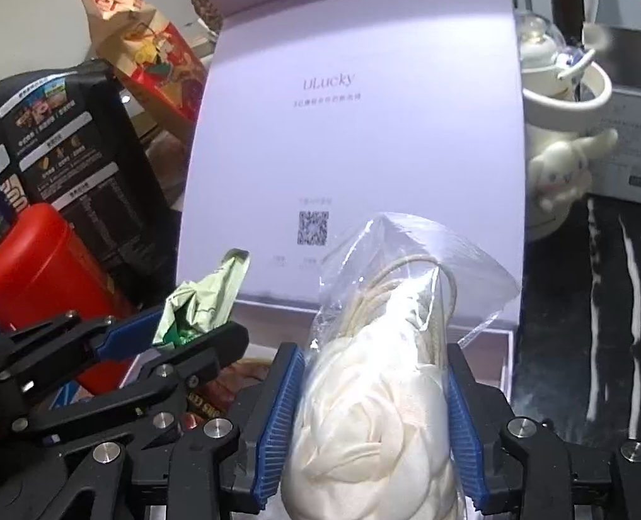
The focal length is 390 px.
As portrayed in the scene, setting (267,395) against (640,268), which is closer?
(267,395)

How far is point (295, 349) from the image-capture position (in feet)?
0.382

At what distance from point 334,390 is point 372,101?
6.42 inches

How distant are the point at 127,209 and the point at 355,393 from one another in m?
0.286

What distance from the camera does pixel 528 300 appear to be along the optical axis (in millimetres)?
235

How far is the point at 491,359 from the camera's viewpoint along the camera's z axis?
182 millimetres

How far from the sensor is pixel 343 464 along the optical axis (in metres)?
0.082

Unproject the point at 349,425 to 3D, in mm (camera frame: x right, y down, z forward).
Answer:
(6, 40, 87)

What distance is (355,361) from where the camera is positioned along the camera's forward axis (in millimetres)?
103

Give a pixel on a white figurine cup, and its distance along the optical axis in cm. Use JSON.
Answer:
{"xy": [561, 136], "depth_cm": 18.6}

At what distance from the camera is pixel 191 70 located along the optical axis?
0.929 ft

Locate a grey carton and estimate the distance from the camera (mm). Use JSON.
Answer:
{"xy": [637, 123], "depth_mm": 206}

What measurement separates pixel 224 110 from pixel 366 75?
0.108 m

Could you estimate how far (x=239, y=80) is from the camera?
0.252 m

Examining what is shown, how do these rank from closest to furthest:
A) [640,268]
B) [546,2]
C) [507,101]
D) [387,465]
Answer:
[387,465]
[507,101]
[640,268]
[546,2]

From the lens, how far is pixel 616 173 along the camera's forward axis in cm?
24.7

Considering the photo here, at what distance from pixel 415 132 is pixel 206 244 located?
0.495 feet

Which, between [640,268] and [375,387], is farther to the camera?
[640,268]

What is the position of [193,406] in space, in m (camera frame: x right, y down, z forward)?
(-0.073, 0.081, 0.198)
